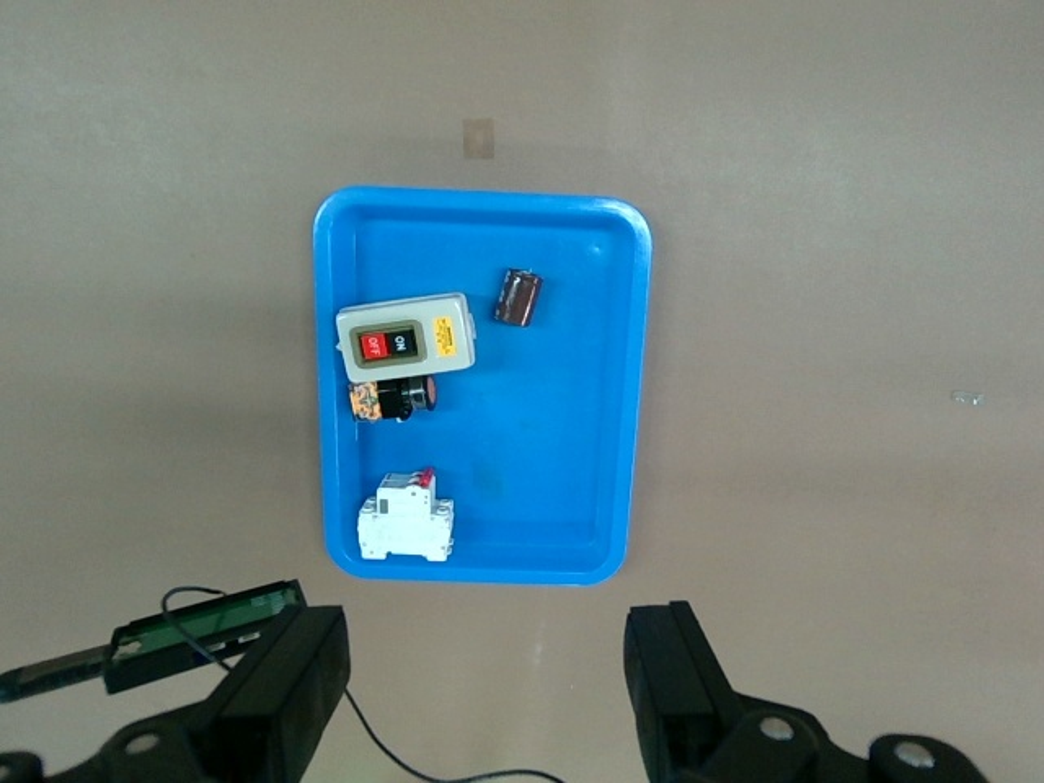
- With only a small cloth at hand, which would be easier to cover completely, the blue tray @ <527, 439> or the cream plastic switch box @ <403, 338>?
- The cream plastic switch box
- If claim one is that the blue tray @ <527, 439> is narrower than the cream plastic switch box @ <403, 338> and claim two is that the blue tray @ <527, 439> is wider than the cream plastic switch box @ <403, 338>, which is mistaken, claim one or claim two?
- Claim one
